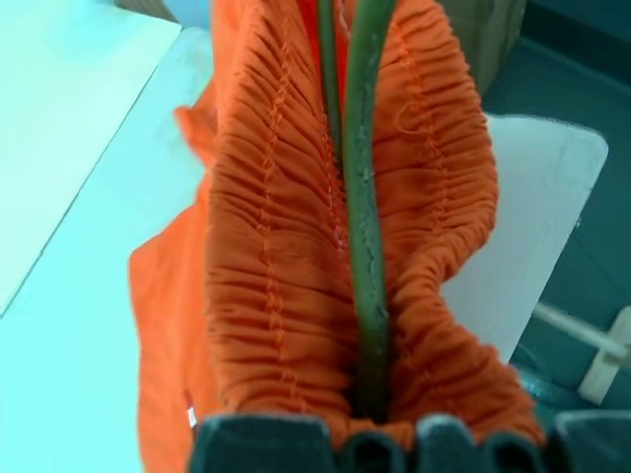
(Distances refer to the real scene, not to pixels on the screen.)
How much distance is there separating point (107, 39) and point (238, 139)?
0.555 meters

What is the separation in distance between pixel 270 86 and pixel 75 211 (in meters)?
0.405

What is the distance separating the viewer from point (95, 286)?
15.24 inches

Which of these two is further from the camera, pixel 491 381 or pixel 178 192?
pixel 178 192

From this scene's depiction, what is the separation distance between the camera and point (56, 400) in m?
0.353

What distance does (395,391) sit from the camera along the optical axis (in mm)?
99

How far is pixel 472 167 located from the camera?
0.128 metres

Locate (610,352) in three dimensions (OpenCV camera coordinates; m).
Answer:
(0.673, 0.261, 0.858)

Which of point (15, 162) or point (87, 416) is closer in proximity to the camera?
point (87, 416)

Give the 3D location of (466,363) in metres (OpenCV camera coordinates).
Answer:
(0.037, 0.030, 0.092)

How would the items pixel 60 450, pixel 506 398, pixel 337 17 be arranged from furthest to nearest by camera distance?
pixel 60 450 → pixel 337 17 → pixel 506 398

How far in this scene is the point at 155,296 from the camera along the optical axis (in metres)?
0.295

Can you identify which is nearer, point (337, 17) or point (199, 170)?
point (337, 17)

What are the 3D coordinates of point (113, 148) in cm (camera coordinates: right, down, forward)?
(-23.0, -10.3, 45.1)

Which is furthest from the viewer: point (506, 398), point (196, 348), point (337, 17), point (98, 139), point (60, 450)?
point (98, 139)

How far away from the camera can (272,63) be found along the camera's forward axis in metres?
0.119

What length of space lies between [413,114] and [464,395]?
0.088 m

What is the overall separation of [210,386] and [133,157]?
1.026ft

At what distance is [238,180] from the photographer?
0.362 feet

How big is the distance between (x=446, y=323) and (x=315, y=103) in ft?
0.252

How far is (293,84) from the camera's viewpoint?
12.2cm

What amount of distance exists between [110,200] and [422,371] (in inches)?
16.36

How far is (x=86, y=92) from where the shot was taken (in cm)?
50.7
